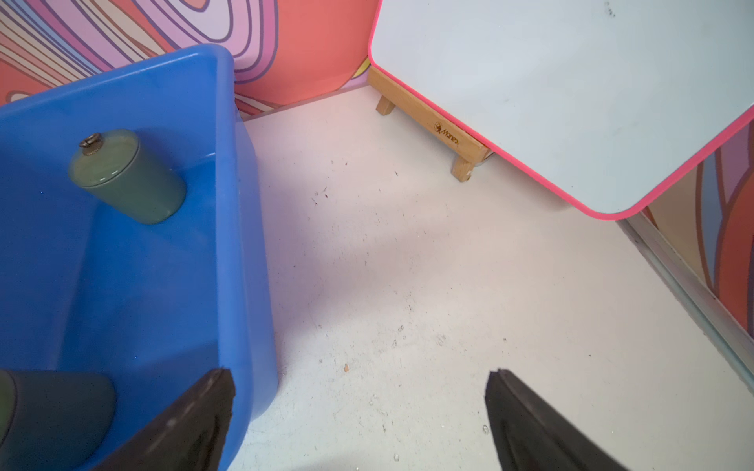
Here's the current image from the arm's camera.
Q1. From the point of view of a person staring straight into this camera, is the blue basket at pixel (132, 301) toward their right or left?
A1. Right.

Q2. To push the grey-green canister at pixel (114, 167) aside, should the gripper travel along the left or right part of the frame?
A2. Left.

Q3. In the picture, is moving to the grey-green canister from the centre a move away from or towards the left edge?
A3. Towards.

